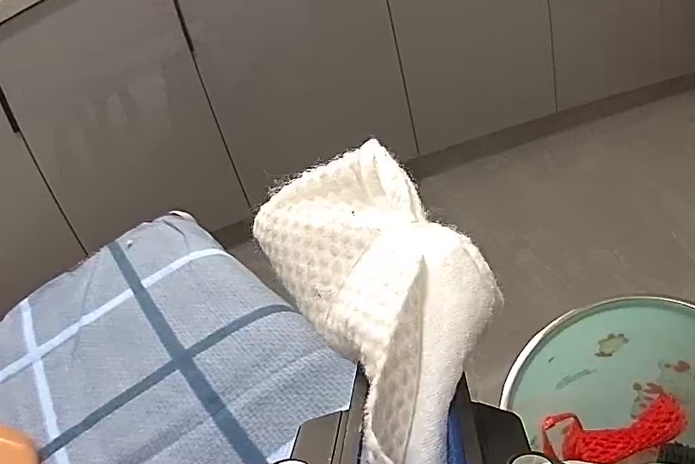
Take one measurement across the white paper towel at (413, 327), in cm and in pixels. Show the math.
Physical size ~ 3.5 cm
Endpoints: (349, 356), (498, 291)
Size in the image = sqrt((498 - 349)**2 + (356 - 291)**2) = 163 px
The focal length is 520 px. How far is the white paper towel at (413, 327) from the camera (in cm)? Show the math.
Distance = focal length * physical size / size in the image = 520 * 3.5 / 163 = 11.2 cm
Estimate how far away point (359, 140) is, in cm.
119.6
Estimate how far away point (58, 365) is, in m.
0.316
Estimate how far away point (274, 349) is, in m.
0.301
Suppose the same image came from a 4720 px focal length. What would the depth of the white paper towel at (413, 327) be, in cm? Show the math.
Distance = focal length * physical size / size in the image = 4720 * 3.5 / 163 = 101.3 cm
